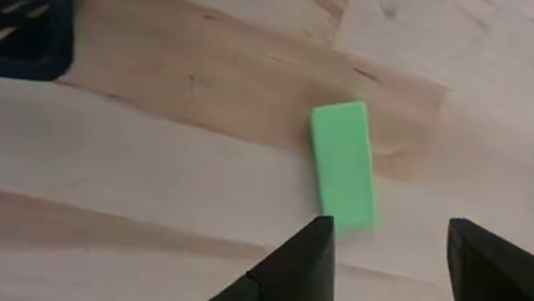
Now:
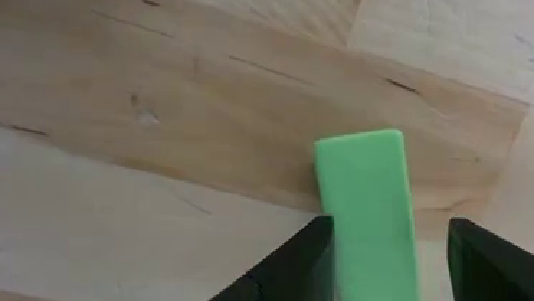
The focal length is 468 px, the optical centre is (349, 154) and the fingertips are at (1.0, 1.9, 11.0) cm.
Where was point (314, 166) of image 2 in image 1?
[309, 125]
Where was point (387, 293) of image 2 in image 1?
[353, 209]
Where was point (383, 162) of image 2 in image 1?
[353, 123]
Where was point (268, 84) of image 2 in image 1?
[280, 70]
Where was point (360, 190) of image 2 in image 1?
[339, 140]
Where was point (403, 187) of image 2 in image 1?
[365, 141]
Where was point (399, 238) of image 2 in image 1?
[362, 174]
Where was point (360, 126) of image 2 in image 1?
[338, 98]
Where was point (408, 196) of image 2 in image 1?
[368, 147]
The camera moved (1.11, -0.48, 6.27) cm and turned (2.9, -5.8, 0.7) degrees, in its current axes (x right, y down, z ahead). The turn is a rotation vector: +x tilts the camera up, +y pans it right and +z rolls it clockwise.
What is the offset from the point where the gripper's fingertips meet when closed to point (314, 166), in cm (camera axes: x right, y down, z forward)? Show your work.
Match in image 1: (309, 125)
Lens distortion: small
With the camera's turn undone = (309, 125) rotated by (-2.9, 5.8, -0.7) degrees = (356, 149)
Parallax in x = 356 - 314 = 42 px
Pixels from centre = 356 - 349 = 7 px
Depth = (focal length · move right - pixels from centre · move ahead) / parallax = (468 · 1.11 - 7 · 6.27) / 42 = (519.48 - 43.89) / 42 = 475.59 / 42 = 11.3 cm
Right of the camera = (x - centre x) · depth / focal length = (314 - 349) · 11.3 / 468 = -0.8 cm
Down from the camera = (y - centre y) · depth / focal length = (166 - 154) · 11.3 / 468 = 0.3 cm
Offset = (right, down, depth) - fingertips = (-0.8, 0.3, 11.3) - (1.0, 1.9, 11.0) = (-1.8, -1.6, 0.3) cm
If I closed now, would that point be between the fingertips? maybe
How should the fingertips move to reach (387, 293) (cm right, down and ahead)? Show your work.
Match in image 1: (353, 209)
Lens distortion: small
With the camera's turn undone = (353, 209) rotated by (-2.9, 5.8, -0.7) degrees = (402, 233)
Parallax in y = 233 - 293 = -60 px
Pixels from centre = 233 - 154 = 79 px
Depth = (focal length · move down - pixels from centre · move ahead) / parallax = (468 · (-0.48) - 79 · 6.27) / (-60) = (-224.64 - 495.33) / (-60) = -719.97 / (-60) = 12.0 cm
Right of the camera = (x - centre x) · depth / focal length = (387 - 349) · 12.0 / 468 = 1.0 cm
Down from the camera = (y - centre y) · depth / focal length = (293 - 154) · 12.0 / 468 = 3.6 cm
Offset = (right, down, depth) - fingertips = (1.0, 3.6, 12.0) - (1.0, 1.9, 11.0) = (0.0, 1.7, 1.0) cm
If I closed now, would that point be between the fingertips? no
